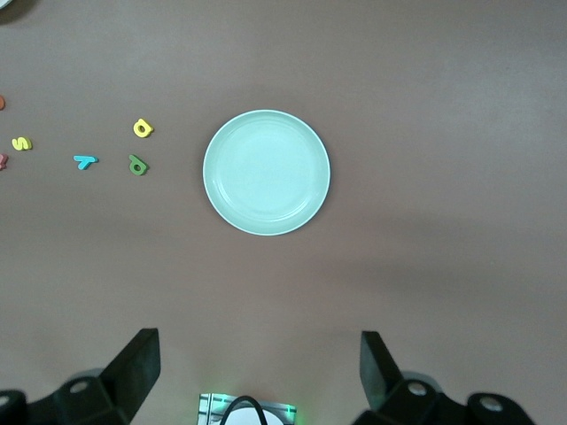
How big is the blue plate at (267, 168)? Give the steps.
Actual size ~ 19.9 cm
Edge pixels: (203, 172), (330, 172)
Size in pixels = 330 - 203 = 127 px
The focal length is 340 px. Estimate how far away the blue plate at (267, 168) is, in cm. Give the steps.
Depth = focal length * actual size / size in pixels = 340 * 19.9 / 127 = 53.3 cm
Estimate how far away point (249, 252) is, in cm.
60.2
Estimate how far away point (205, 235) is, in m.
0.595
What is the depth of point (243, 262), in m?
0.607
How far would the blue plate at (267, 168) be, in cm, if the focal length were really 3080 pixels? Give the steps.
Depth = focal length * actual size / size in pixels = 3080 * 19.9 / 127 = 482.6 cm
